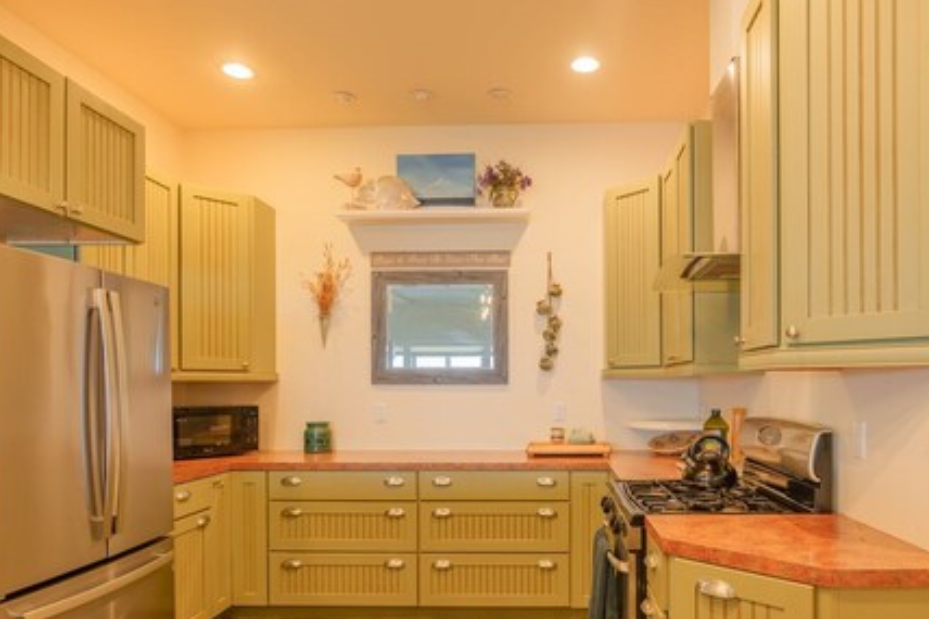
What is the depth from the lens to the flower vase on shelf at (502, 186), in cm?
373.4
